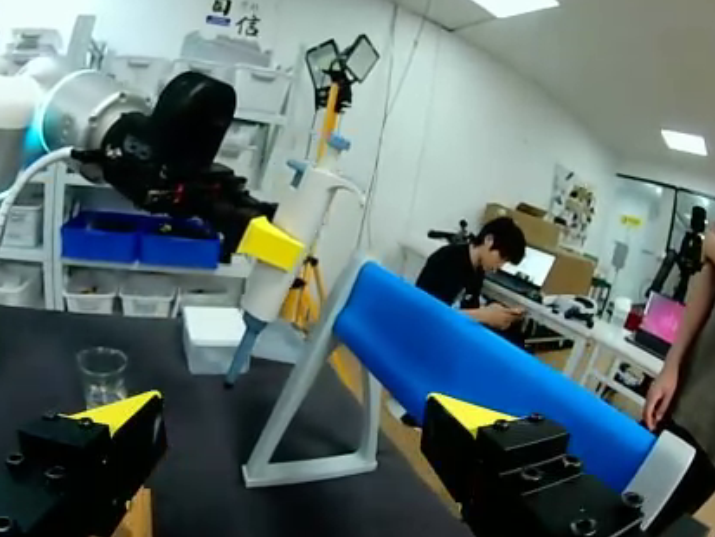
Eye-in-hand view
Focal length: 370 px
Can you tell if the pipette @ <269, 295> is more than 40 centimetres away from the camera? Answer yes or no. no
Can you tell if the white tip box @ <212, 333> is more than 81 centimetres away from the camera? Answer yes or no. no
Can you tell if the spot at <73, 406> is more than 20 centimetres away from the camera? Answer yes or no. yes
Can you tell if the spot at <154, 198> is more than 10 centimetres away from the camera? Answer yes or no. yes
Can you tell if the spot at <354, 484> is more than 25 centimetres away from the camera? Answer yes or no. yes
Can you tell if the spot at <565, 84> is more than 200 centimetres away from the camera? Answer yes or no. yes
